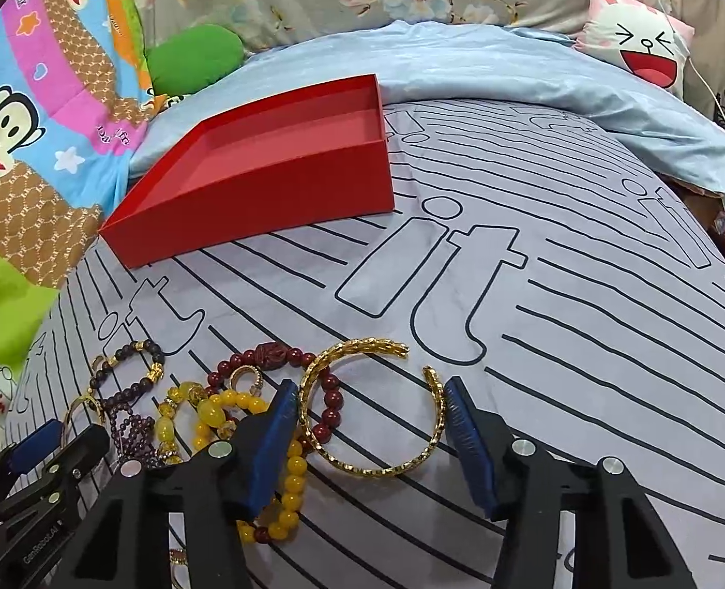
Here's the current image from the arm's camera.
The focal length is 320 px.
(1) am i right that pixel (247, 177) is further from camera than pixel (476, 389)
Solution: yes
(2) am i right that pixel (136, 204) is further from camera than pixel (314, 281)
Solution: yes
(3) am i right that pixel (579, 244) is further from camera than pixel (576, 92)
Solution: no
